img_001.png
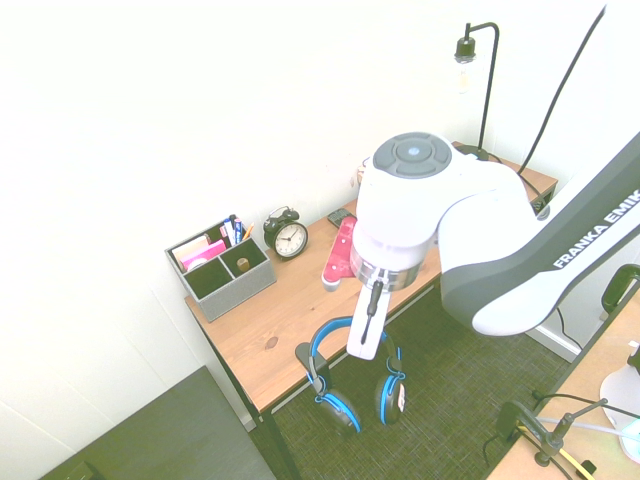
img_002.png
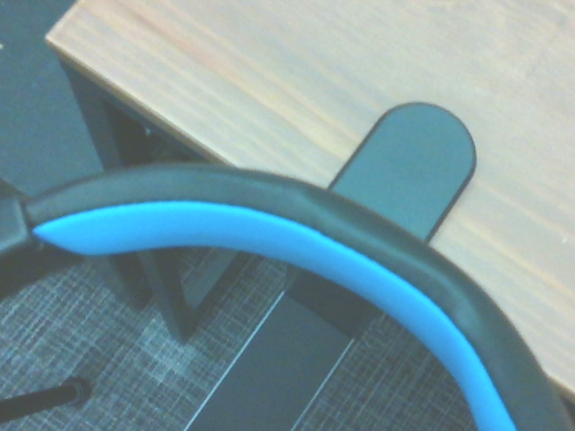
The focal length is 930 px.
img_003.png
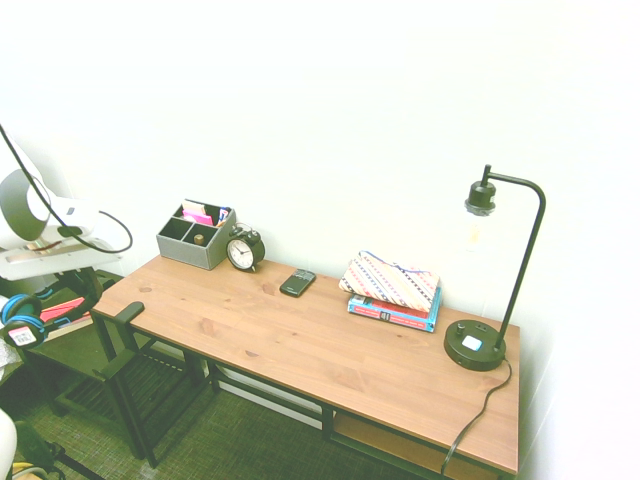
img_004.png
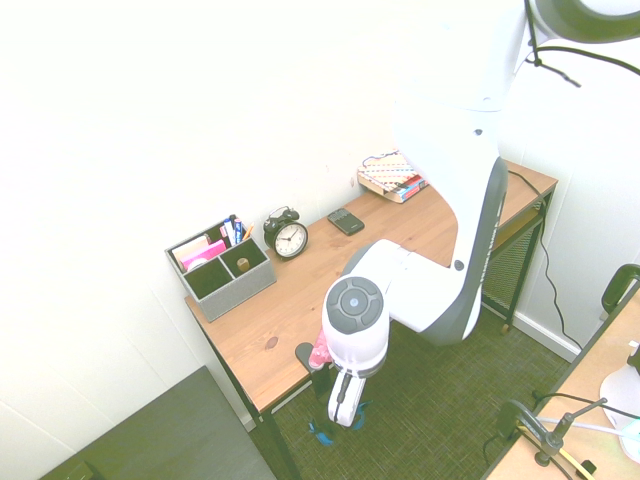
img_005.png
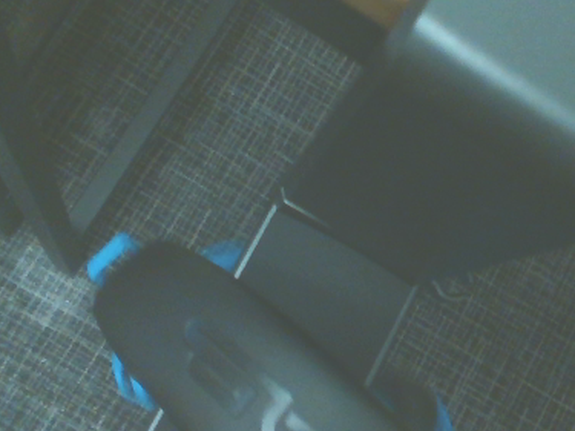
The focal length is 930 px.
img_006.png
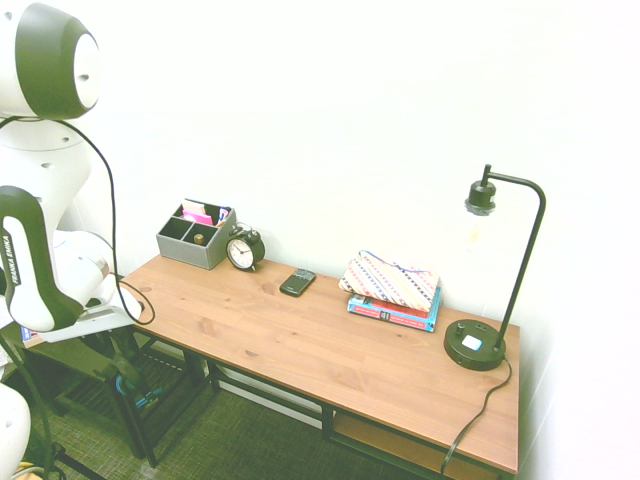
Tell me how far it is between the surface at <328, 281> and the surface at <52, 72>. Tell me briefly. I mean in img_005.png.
The distance is about 28.6in.
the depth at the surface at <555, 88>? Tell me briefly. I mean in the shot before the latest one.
The camera is 4.1in from the surface at <555, 88>.
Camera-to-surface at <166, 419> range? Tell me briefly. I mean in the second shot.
It's 41.3in away.
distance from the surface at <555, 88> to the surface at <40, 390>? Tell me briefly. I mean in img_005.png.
I get 31.3in.
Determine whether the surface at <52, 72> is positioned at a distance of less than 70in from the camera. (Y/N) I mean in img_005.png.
Y.
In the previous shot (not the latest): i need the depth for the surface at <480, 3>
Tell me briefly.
Its depth is about 4.1in.
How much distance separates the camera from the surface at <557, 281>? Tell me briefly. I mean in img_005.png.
I'd estimate 36.9in.
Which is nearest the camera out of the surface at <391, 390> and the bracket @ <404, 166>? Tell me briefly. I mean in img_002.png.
The bracket @ <404, 166>, it seems.
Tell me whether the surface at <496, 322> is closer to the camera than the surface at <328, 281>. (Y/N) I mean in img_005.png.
N.
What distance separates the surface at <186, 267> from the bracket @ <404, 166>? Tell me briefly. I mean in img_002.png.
It comes to 31.4in.
